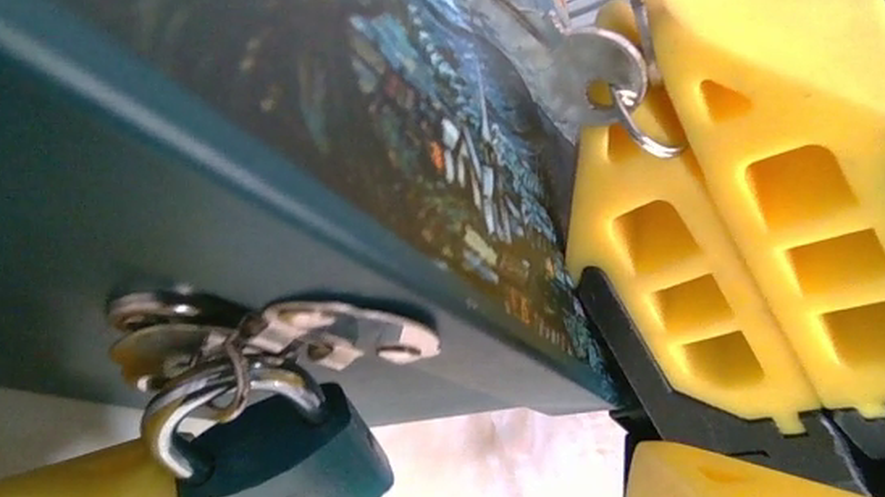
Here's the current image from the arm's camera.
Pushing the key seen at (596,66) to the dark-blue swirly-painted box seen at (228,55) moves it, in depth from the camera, closer
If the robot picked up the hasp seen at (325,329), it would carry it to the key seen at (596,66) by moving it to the right in the frame.
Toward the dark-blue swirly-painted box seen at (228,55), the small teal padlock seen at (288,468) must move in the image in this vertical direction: up.
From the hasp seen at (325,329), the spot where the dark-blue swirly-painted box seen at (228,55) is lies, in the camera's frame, 0.2 centimeters to the left, 1.9 centimeters up and 2.3 centimeters back.
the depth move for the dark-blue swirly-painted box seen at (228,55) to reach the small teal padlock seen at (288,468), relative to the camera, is farther
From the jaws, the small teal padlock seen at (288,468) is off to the left as seen in the photo.
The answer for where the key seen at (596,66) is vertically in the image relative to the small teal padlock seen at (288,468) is up.
